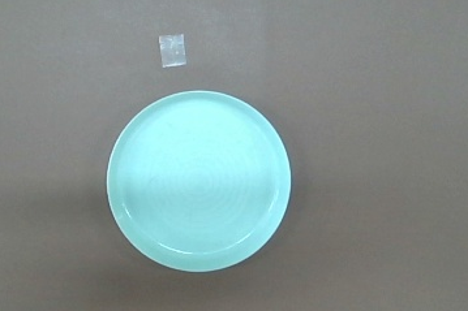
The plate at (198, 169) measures 18.5 cm across.
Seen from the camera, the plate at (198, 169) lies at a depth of 51.8 cm.
